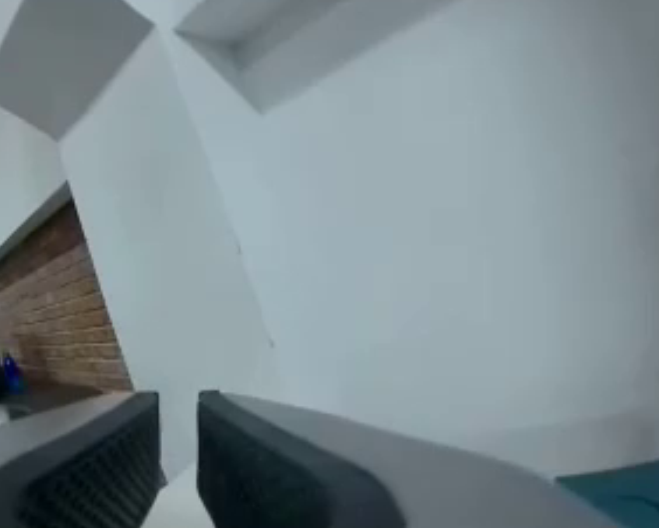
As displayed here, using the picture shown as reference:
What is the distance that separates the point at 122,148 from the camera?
0.497m

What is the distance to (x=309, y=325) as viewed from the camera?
0.586 metres

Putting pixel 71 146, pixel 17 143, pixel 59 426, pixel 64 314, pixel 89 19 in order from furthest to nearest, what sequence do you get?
pixel 64 314 → pixel 17 143 → pixel 71 146 → pixel 89 19 → pixel 59 426

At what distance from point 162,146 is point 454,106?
1.397 feet

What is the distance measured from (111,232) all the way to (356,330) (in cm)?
47.3

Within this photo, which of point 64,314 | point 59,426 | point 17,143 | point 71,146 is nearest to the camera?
point 59,426

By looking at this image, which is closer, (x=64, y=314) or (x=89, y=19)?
(x=89, y=19)

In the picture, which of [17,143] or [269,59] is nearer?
[269,59]

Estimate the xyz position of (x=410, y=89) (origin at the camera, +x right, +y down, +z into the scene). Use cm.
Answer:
(12.9, -24.3, 50.7)

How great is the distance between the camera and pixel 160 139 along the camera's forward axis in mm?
465

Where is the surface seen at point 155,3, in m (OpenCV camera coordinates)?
(-0.233, -0.407, 0.413)

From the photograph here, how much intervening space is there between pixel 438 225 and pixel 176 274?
0.399 m

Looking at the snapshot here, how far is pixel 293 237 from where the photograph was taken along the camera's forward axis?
59.9 centimetres

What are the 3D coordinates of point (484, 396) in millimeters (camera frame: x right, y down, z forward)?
(254, 205, 587)

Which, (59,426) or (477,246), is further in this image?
(477,246)

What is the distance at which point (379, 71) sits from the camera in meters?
0.512

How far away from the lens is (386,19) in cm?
48.3

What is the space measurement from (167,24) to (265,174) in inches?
11.41

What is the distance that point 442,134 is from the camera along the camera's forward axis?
51.1 centimetres

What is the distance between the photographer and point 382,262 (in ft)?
1.945

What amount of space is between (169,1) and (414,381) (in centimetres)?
72.9

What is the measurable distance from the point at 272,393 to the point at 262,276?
16.6 centimetres

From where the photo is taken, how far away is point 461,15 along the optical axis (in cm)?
45.1
